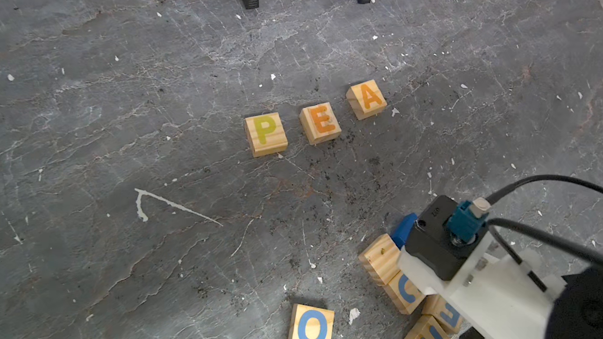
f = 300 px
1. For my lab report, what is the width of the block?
3.4 centimetres
